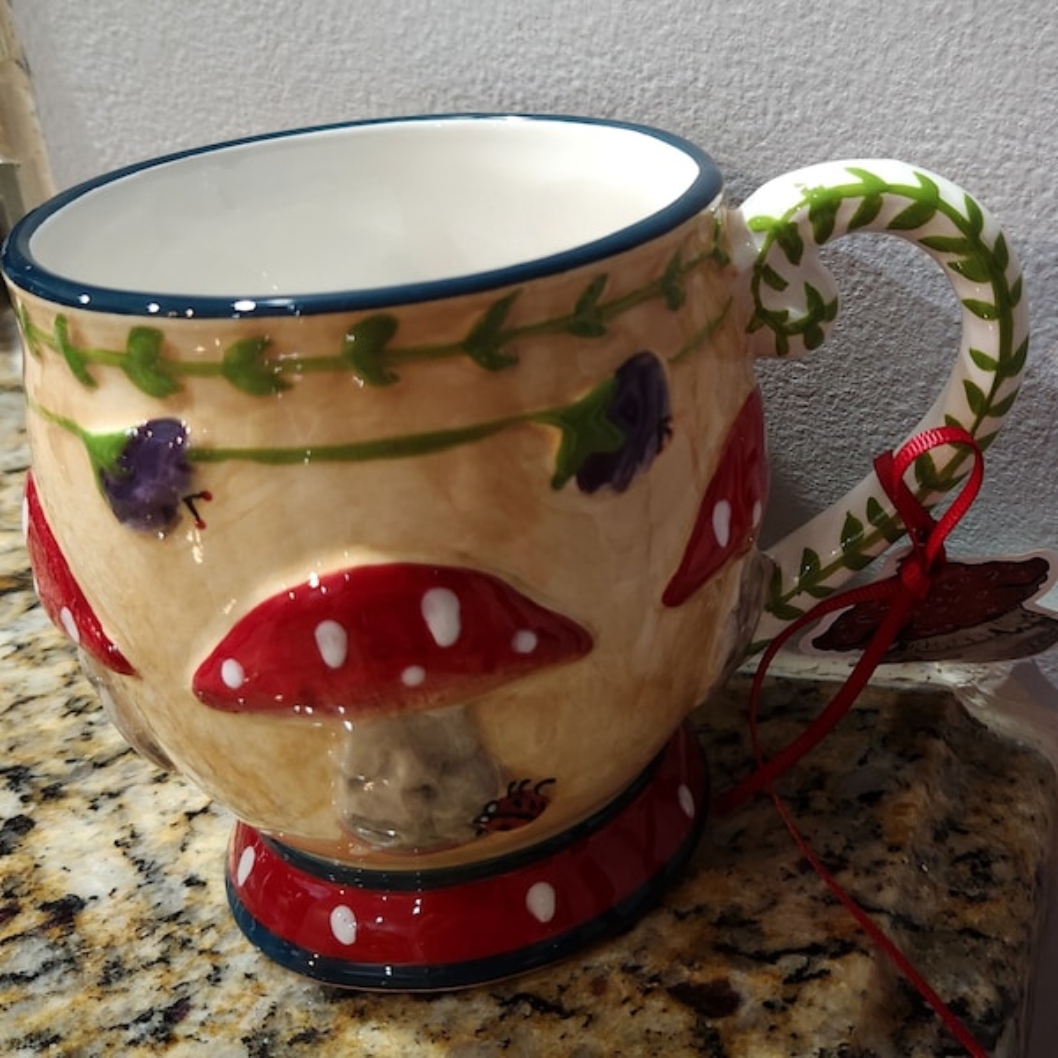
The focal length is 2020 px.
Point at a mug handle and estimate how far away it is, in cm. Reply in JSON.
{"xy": [813, 314], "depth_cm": 28.9}
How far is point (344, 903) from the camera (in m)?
0.311
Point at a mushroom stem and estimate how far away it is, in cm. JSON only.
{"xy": [415, 780], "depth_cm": 27.0}
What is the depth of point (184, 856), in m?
0.344
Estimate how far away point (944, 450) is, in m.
0.302
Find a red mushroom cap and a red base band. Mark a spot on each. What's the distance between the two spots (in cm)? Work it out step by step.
Red mushroom cap: pixel (383, 644), depth ≈ 25.8 cm
Red base band: pixel (471, 896), depth ≈ 30.6 cm
Gap in the image plane ≈ 4.2 cm
Depth gap = 30.6 − 25.8 = 4.8 cm
Straight-line distance = √(gap in the image plane² + depth gap²) = √(4.2² + 4.8²) = 6.4 cm
